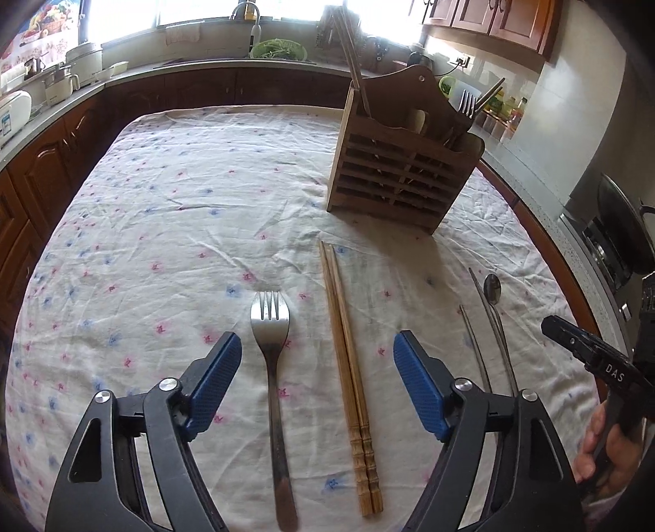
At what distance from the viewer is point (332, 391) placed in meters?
0.162

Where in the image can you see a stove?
(604,248)

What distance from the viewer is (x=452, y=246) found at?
290 mm

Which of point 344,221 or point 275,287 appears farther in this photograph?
point 344,221

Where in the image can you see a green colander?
[278,49]

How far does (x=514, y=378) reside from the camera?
18.4 cm

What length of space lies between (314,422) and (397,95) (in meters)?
0.315

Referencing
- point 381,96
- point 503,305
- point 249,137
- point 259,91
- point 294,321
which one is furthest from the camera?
point 259,91

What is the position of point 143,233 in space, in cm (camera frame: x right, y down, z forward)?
(-17.6, -3.6, 21.4)

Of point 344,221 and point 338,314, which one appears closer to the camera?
point 338,314

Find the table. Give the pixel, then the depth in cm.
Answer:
[184,197], 25.6 cm

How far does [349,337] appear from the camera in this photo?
0.612ft

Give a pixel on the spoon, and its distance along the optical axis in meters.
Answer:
(491, 289), 0.241 meters

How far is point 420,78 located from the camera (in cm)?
20.3

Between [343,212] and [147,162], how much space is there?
0.984 feet

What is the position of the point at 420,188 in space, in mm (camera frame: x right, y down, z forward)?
(115, -87, 250)

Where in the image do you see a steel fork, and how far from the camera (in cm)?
[272, 368], 16.4 cm

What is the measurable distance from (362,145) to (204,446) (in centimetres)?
27.7

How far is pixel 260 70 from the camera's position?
85.6 centimetres

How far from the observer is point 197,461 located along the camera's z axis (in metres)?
0.112

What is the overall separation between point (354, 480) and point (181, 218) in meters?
0.278

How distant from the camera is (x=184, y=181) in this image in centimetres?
27.4

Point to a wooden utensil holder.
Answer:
(403,172)
